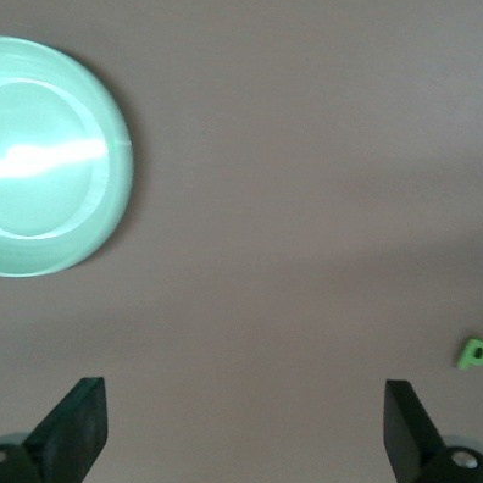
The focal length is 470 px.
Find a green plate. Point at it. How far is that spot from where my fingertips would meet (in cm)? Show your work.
Where the fingertips would meet: at (244, 405), depth ≈ 16.4 cm
Green plate: at (9, 155), depth ≈ 41.3 cm
Forward = object depth - fingertip depth = 41.3 - 16.4 = 24.9 cm
Right of the fingertips ≈ -22.3 cm
Down from the fingertips ≈ -12.5 cm
Total distance = √(forward² + right² + down²) = √(24.9² + (-22.3)² + (-12.5)²) = 35.7 cm
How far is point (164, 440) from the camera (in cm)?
46.0
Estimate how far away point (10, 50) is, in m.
0.39
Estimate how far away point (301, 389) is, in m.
0.45
